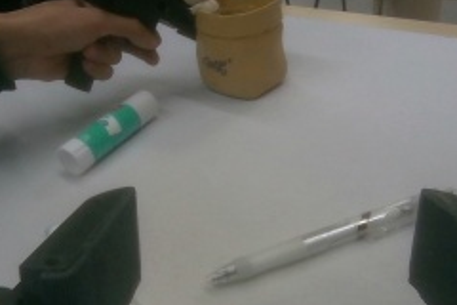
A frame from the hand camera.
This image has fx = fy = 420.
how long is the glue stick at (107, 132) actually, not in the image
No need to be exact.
10 cm

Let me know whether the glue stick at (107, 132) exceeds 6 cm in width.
no

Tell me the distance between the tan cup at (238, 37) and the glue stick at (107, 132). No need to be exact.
14 cm

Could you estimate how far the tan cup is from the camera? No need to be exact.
35 cm

